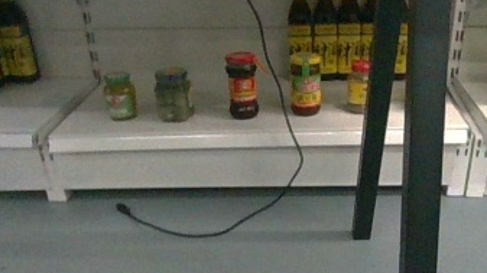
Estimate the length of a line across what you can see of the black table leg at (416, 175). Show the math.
Physical size ≈ 4.1 cm
Opposite edges: (403, 175), (441, 177)
Size in pixels = sqrt((441 - 403)^2 + (177 - 175)^2) = 38 px
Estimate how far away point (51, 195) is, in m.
1.318
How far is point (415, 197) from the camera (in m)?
0.599
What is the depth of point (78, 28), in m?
1.507
